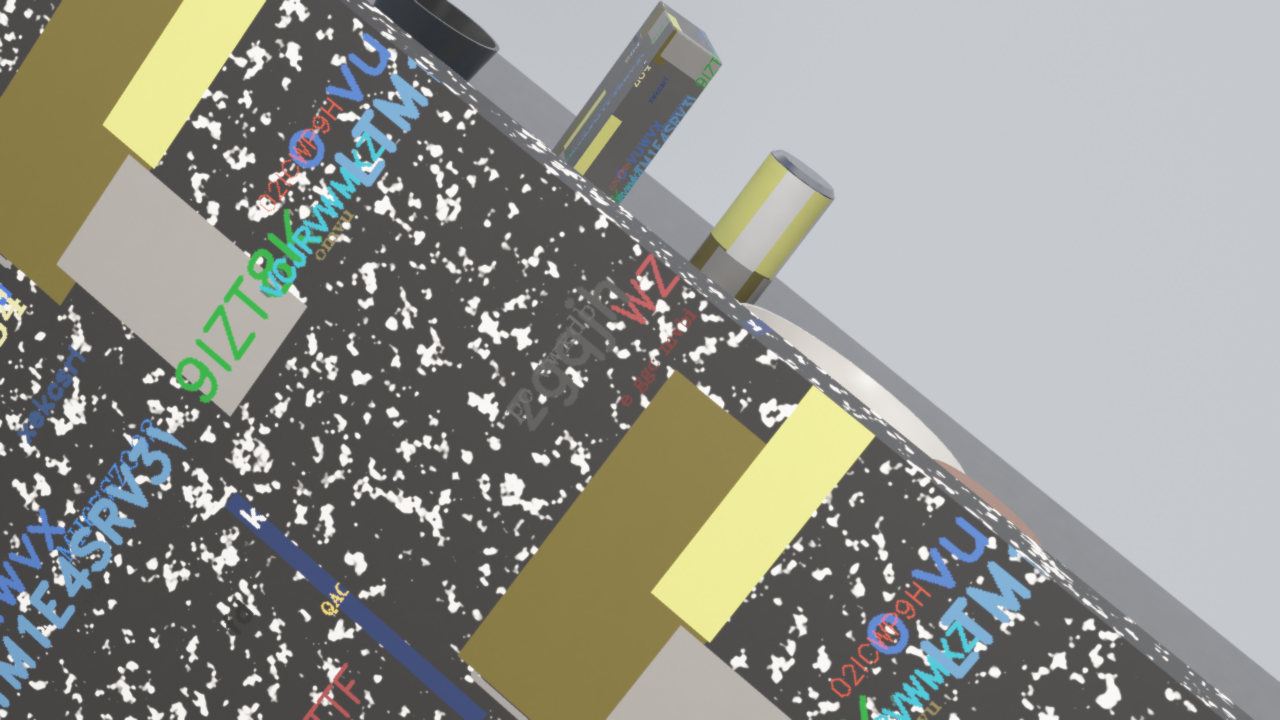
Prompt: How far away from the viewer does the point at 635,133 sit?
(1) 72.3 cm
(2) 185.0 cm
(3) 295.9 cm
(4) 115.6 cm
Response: 4

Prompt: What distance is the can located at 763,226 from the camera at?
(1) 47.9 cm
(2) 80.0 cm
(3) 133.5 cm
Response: 3

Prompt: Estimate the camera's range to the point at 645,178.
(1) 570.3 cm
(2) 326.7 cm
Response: 1

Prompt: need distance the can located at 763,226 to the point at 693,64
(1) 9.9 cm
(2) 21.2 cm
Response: 2

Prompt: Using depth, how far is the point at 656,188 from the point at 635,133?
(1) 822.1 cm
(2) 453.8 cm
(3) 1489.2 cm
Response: 2

